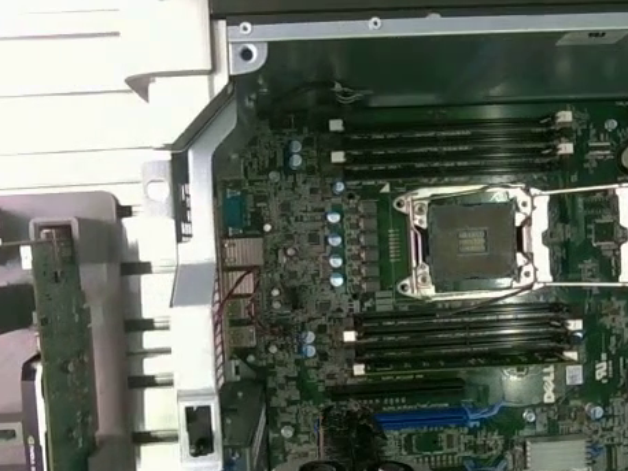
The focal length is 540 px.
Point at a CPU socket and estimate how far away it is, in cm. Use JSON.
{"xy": [479, 236], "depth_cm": 35.8}
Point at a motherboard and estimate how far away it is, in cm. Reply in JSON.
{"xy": [449, 277], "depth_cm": 35.8}
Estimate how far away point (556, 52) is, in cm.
25.9
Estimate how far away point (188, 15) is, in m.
0.203
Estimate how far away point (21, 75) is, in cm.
36.8
